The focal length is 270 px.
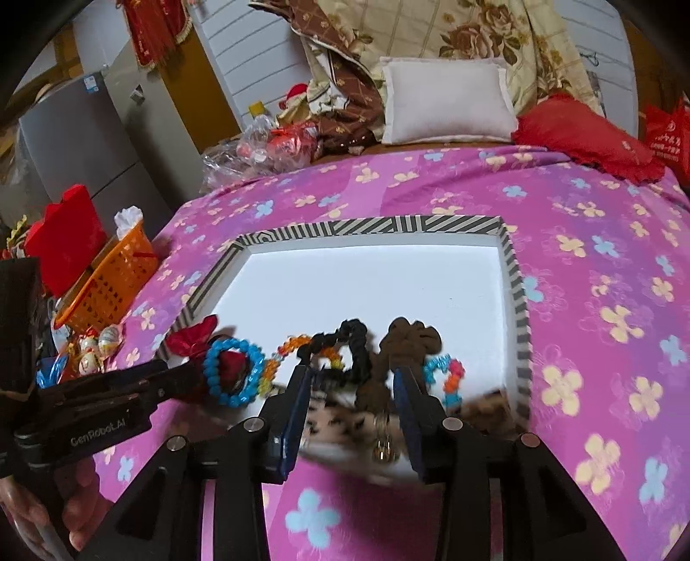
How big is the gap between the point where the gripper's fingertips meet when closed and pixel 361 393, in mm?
36

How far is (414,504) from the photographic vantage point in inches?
4.86

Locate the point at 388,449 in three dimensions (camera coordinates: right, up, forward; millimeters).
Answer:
(24, -82, 136)

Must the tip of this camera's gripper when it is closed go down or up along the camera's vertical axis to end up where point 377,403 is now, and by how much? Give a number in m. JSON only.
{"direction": "down", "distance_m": 0.022}

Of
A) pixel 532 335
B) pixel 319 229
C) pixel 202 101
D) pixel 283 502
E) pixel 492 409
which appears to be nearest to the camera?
pixel 492 409

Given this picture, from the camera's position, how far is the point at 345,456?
0.157 metres

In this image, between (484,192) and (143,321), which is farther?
(143,321)

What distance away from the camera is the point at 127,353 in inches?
12.77

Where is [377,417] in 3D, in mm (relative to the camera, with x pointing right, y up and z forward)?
(18, -65, 145)

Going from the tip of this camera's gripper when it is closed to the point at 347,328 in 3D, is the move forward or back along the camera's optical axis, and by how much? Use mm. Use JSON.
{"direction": "forward", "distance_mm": 73}

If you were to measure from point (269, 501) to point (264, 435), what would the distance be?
4.91 inches

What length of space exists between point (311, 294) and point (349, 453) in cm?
16.1

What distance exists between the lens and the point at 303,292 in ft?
0.900

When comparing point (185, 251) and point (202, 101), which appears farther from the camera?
point (202, 101)

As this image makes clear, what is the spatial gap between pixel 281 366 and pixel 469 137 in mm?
723

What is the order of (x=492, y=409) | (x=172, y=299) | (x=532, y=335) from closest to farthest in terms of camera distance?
(x=492, y=409) < (x=532, y=335) < (x=172, y=299)

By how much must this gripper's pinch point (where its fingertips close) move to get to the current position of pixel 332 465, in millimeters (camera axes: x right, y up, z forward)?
(-11, -69, 25)

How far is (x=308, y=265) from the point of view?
0.302m

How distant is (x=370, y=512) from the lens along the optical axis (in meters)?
0.127

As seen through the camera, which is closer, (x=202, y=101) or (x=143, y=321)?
(x=143, y=321)

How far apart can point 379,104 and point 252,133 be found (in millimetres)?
461

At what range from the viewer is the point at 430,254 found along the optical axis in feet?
0.835

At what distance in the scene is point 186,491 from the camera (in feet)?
0.153

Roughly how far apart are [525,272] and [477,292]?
0.196 feet

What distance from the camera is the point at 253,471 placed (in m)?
0.057

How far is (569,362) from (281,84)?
1.223 meters

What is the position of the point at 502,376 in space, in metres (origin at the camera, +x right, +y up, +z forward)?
(0.108, -0.048, 0.158)
